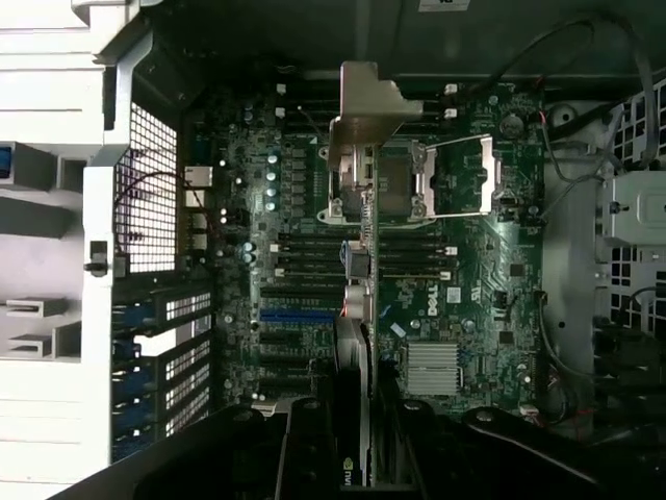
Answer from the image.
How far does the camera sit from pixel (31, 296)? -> approximately 0.389 metres
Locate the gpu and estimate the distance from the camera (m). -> (354, 354), 0.145 metres
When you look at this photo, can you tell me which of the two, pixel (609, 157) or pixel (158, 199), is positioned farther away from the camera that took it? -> pixel (609, 157)
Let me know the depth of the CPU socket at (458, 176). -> approximately 0.352 metres
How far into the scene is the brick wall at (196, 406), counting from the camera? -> can't see any brick wall
